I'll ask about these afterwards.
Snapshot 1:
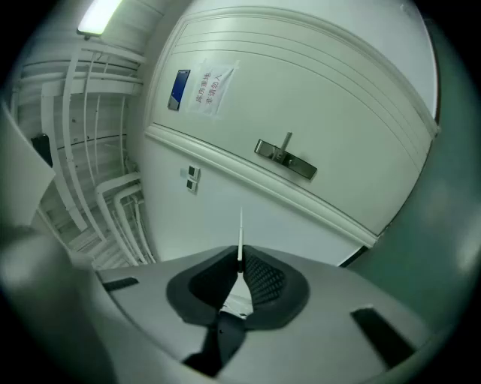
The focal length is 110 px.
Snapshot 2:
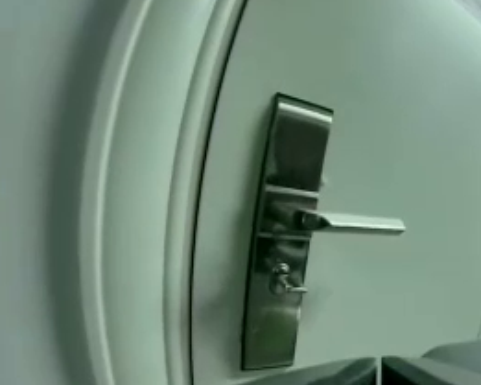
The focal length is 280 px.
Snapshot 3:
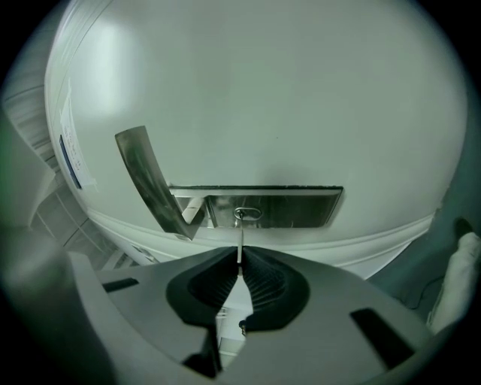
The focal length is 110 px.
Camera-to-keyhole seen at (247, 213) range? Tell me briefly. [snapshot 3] The keyhole seen at (247, 213) sits about 6.0 inches away.
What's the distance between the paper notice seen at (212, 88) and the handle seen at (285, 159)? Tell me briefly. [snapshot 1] roughly 22.6 inches
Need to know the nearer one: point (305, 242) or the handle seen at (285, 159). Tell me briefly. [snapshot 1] The handle seen at (285, 159) is nearer.
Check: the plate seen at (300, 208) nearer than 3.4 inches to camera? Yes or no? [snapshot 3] No
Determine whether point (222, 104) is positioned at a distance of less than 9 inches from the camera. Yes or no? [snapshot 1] No
